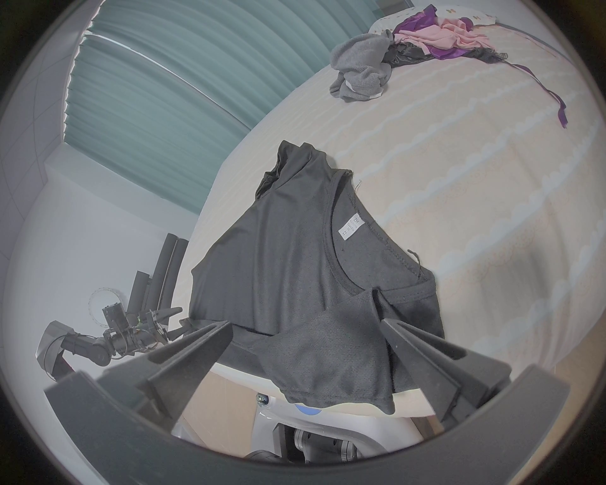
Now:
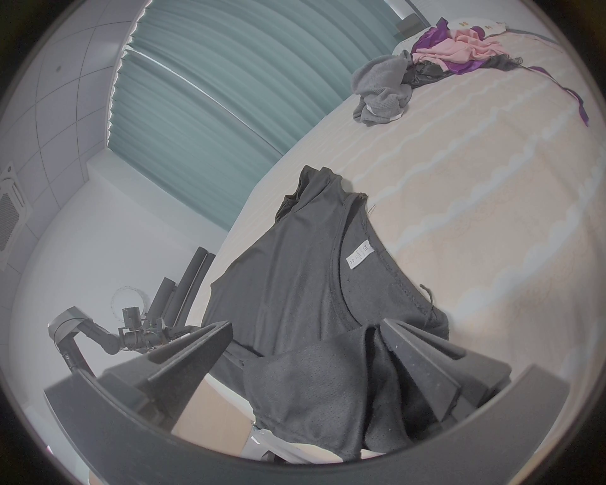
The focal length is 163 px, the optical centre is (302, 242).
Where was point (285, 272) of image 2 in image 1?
[276, 249]
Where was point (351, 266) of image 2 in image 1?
[344, 237]
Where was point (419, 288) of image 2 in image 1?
[407, 252]
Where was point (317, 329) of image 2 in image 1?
[319, 297]
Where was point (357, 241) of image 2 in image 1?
[347, 214]
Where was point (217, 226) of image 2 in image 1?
[185, 209]
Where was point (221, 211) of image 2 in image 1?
[188, 193]
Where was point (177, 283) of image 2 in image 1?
[151, 275]
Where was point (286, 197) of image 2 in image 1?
[266, 174]
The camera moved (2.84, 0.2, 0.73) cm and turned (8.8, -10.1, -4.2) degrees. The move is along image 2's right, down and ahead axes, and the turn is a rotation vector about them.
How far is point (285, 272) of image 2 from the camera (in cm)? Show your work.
In image 1: (276, 249)
Lens distortion: small
With the camera's turn undone = (276, 249) rotated by (-8.8, 10.1, 4.2) degrees = (303, 273)
Shift in x = 303 − 285 = 18 px
Pixels from centre = 303 − 302 = 1 px
Depth = (focal length × move right − pixels from centre × move ahead) / shift = (163 × 2.84 − 1 × 0.73) / 18 = (462.92 − 0.73) / 18 = 462.19 / 18 = 25.7 cm
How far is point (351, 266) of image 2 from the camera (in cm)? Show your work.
In image 1: (344, 237)
Lens distortion: small
With the camera's turn undone = (344, 237) rotated by (-8.8, 10.1, 4.2) degrees = (376, 267)
Shift in x = 376 − 351 = 25 px
Pixels from centre = 376 − 302 = 74 px
Depth = (focal length × move right − pixels from centre × move ahead) / shift = (163 × 2.84 − 74 × 0.73) / 25 = (462.92 − 54.02) / 25 = 408.9 / 25 = 16.4 cm
